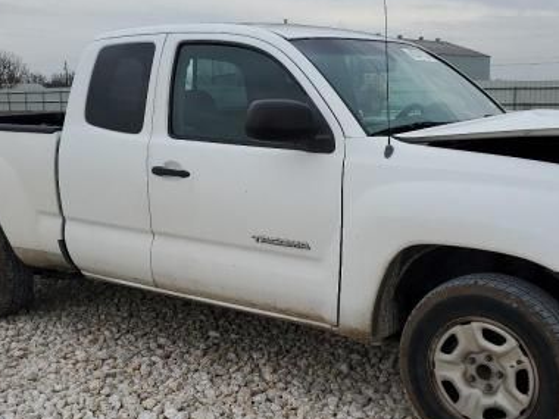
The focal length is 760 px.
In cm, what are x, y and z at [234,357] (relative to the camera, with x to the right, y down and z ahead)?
(-26, 86, 442)

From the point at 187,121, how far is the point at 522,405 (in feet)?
7.25

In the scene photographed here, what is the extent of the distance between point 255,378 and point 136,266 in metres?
0.90

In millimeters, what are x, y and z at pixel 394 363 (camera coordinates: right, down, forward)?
(657, 879, 4272)

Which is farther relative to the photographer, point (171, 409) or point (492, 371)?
point (171, 409)

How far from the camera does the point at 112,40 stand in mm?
4552

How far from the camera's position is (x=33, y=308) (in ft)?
17.9

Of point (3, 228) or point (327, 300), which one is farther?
point (3, 228)

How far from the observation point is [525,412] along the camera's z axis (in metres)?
3.00

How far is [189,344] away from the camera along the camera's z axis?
15.3 feet

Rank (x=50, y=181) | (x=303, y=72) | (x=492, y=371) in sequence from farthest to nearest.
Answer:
(x=50, y=181), (x=303, y=72), (x=492, y=371)

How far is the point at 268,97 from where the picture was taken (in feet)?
12.6

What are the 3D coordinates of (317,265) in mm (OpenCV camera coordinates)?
(175, 260, 3536)

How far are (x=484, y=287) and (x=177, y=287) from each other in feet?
5.79

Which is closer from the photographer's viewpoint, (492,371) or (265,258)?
(492,371)

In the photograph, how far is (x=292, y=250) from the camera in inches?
142

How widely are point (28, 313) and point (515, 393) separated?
11.7ft

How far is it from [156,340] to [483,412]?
2292 mm

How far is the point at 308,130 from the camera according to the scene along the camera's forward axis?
342 centimetres

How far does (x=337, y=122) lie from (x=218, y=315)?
2.06 m

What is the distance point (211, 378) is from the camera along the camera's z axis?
13.7ft

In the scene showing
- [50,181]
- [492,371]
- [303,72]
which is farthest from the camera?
[50,181]

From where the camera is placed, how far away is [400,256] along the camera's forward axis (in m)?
3.30
